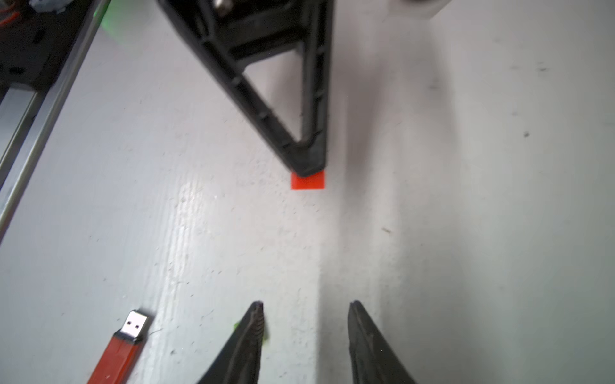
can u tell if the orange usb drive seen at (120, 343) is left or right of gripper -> Looks like left.
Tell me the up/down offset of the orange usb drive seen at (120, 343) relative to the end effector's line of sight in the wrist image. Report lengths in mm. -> Should be 57 millimetres down.
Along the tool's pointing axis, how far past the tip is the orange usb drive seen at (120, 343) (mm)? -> The orange usb drive seen at (120, 343): 20 millimetres.
